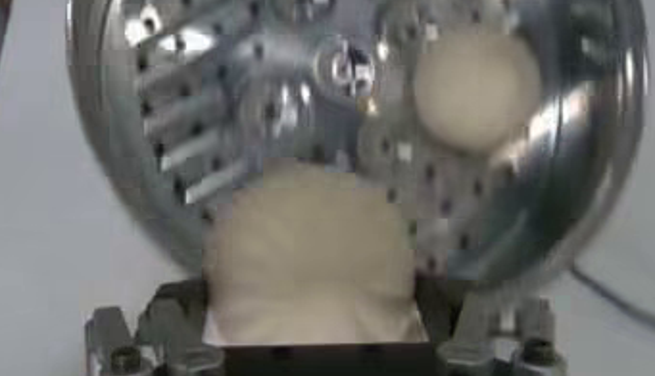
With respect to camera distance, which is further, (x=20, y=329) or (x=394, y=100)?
(x=20, y=329)

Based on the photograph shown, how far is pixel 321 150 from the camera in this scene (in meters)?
0.376

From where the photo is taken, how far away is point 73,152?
1.608ft

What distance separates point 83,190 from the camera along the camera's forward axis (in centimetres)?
48.9

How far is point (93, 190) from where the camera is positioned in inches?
19.33

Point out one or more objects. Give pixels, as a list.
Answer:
- baozi [312,254]

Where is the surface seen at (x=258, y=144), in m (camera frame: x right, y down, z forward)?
(-0.041, -0.026, 0.369)

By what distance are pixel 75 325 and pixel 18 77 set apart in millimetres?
200

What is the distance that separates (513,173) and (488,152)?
1.9 centimetres

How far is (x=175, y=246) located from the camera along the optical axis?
29.1 cm

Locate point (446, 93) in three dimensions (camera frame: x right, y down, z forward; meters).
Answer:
(0.068, -0.055, 0.366)

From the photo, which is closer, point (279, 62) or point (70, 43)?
point (70, 43)

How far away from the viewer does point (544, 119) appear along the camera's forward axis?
37.5 cm

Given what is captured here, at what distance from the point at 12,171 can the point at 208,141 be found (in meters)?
0.211

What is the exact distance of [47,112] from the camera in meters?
0.488

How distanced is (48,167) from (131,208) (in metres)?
0.239

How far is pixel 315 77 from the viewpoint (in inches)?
14.92

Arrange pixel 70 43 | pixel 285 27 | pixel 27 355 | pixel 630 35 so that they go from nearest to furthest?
1. pixel 70 43
2. pixel 630 35
3. pixel 285 27
4. pixel 27 355
